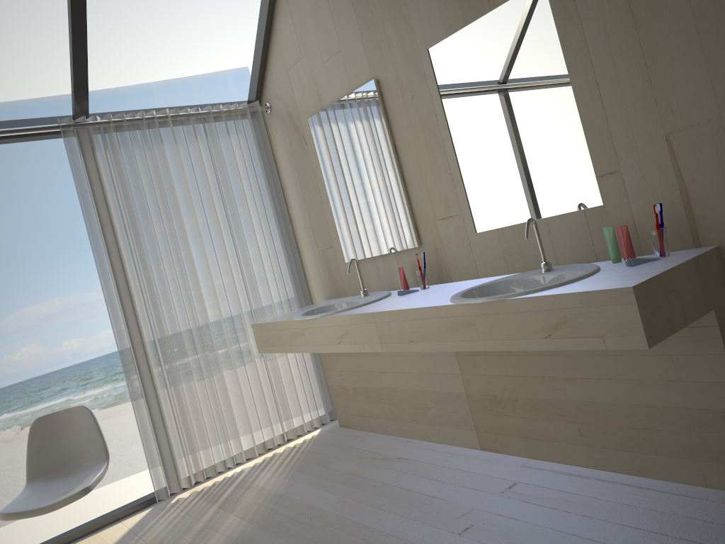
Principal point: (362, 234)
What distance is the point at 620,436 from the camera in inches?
90.4

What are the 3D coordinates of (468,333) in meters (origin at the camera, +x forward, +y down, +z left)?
(2.24, 0.35, -0.38)

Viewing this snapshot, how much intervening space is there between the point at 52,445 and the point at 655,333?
8.57 feet

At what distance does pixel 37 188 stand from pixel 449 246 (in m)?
11.8

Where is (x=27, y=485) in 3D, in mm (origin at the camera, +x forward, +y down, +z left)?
(2786, 1116, 1487)

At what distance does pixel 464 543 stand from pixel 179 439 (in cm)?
182

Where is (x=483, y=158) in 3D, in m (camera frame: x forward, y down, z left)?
(2.72, -0.33, -0.53)

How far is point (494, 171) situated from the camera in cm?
269

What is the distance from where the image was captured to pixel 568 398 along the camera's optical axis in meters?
2.44

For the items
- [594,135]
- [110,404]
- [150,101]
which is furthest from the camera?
[150,101]

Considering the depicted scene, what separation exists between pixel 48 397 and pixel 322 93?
11108 mm

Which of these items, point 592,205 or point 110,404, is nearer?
point 592,205

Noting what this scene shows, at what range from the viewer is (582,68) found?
2268 millimetres

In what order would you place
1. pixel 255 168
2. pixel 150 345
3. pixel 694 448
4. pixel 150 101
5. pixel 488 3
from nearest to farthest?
1. pixel 694 448
2. pixel 488 3
3. pixel 150 345
4. pixel 255 168
5. pixel 150 101

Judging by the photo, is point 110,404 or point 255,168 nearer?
point 255,168

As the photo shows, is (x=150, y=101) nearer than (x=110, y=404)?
No

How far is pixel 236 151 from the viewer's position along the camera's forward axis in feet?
12.7

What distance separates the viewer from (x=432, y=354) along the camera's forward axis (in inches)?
119

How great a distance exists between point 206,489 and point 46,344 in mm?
10358

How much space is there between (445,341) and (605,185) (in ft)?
2.69

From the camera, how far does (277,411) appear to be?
3728 millimetres

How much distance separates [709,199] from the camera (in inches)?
79.3

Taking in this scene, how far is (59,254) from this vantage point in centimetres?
1252
